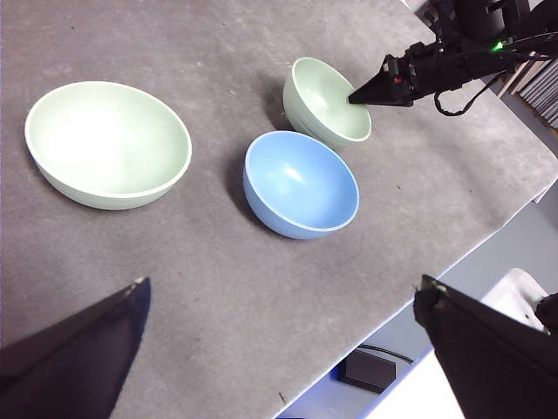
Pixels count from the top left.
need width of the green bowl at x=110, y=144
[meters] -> The green bowl at x=110, y=144: about 0.138 meters.
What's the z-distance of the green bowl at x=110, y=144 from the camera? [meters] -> Depth: 0.408 meters.
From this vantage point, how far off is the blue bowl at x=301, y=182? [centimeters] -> The depth is 49.0 centimeters.
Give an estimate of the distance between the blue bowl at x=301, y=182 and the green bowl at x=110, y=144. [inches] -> approx 8.6 inches
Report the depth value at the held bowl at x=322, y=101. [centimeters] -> Estimated at 60.0 centimeters.
